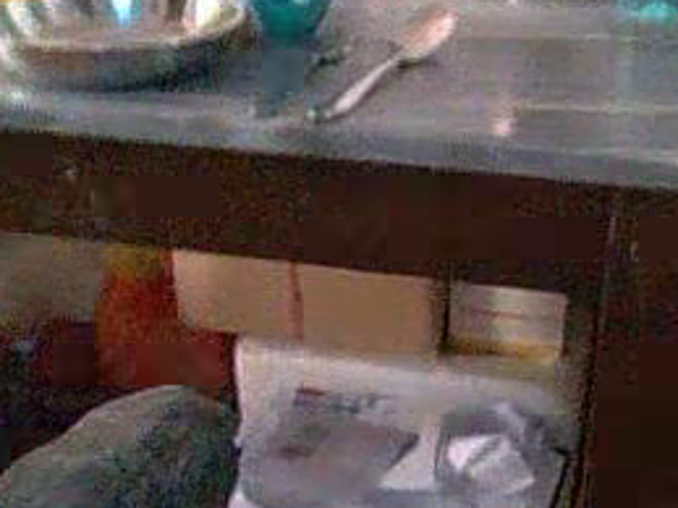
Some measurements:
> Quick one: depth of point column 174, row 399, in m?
Approximately 0.098 meters
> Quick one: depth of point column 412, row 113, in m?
Approximately 0.577 meters
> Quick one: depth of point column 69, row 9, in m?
Approximately 0.704 meters
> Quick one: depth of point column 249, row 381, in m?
Approximately 1.193 meters
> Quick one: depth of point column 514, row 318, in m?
Approximately 1.151 meters
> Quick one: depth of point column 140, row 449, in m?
Approximately 0.086 meters
